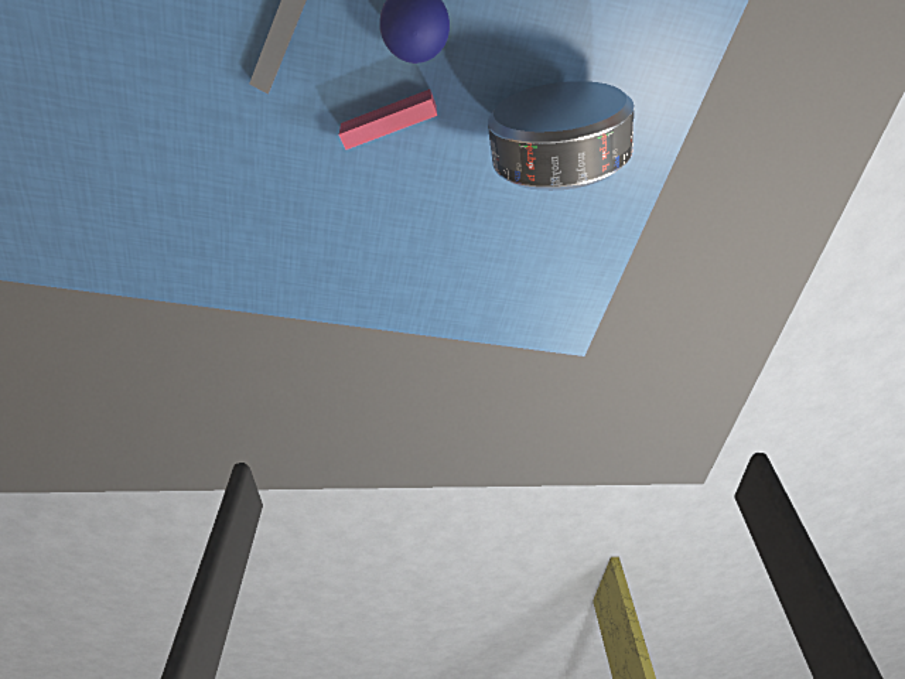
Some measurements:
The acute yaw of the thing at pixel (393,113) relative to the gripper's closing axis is 18 degrees.
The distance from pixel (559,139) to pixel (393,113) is 0.110 metres.
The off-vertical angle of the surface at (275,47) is 90 degrees.
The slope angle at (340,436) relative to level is 0 degrees.
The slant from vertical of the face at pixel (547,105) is 0 degrees.
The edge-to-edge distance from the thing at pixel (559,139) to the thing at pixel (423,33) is 0.045 metres.
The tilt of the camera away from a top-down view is 39 degrees.
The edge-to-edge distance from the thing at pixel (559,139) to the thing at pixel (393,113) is 0.033 metres.
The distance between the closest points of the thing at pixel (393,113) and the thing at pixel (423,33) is 0.023 metres.
